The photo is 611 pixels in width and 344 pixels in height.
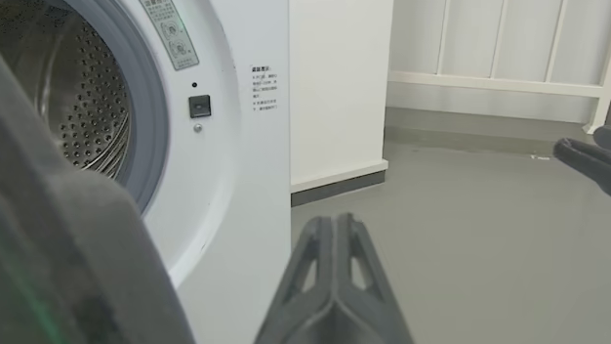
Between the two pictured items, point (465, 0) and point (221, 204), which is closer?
point (221, 204)

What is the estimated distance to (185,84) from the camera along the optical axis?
19.24 inches

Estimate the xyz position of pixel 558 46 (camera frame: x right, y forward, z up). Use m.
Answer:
(0.796, 1.466, 0.397)

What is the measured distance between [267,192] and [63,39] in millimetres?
249

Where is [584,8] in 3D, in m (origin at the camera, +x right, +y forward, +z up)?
(0.834, 1.391, 0.493)

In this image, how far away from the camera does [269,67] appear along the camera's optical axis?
50.2 centimetres

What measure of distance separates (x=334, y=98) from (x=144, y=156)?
2.656 feet

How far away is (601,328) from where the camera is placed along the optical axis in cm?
84.5

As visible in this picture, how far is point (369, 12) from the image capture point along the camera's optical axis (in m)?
1.224

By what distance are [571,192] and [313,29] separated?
0.879m

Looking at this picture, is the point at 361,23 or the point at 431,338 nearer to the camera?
the point at 431,338

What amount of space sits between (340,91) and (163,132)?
0.815m

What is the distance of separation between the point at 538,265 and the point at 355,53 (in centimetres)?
68.3

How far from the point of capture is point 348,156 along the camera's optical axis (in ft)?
4.458

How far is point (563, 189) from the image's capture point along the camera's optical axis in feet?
4.519

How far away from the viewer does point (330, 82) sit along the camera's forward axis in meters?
1.245

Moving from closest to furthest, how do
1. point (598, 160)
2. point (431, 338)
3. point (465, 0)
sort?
1. point (598, 160)
2. point (431, 338)
3. point (465, 0)

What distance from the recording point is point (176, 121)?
1.631ft

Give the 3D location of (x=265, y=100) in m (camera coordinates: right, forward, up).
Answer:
(-0.041, 0.515, 0.075)

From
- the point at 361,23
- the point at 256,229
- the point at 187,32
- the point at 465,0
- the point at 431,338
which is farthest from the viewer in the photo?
the point at 465,0

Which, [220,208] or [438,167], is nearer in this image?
[220,208]

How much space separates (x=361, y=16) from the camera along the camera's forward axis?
1.217 metres

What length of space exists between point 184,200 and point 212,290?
0.117 metres
